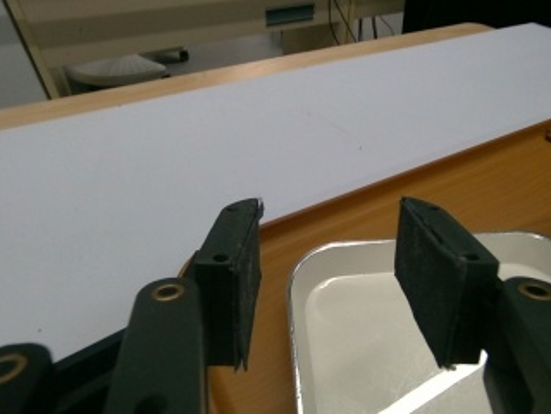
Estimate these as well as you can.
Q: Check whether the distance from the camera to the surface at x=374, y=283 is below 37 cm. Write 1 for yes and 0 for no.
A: 1
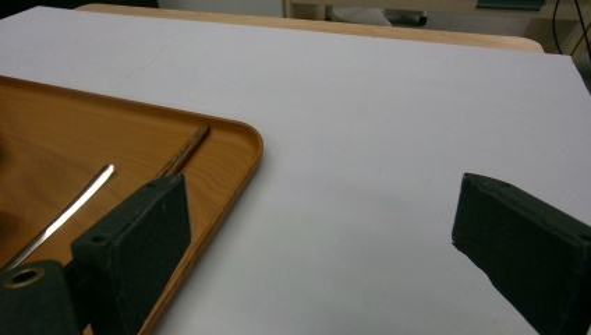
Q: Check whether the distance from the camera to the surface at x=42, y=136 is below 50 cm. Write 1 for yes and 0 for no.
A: 1
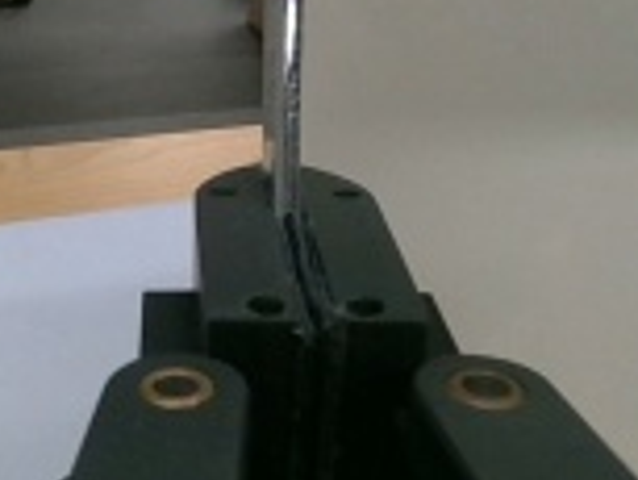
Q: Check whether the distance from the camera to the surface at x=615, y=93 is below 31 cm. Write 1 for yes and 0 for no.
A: 1
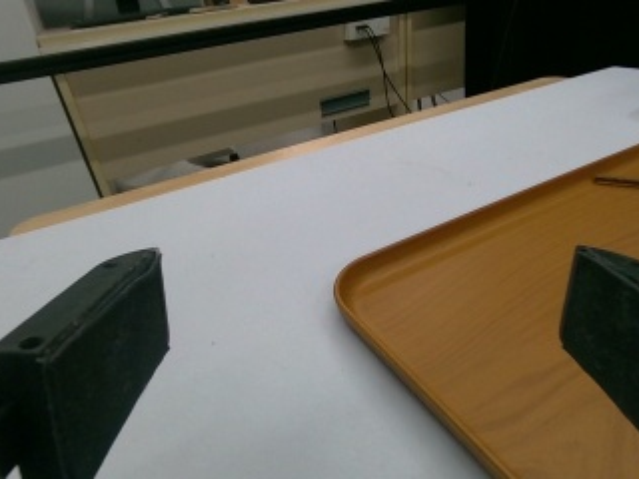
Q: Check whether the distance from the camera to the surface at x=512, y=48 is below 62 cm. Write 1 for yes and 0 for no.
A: 0
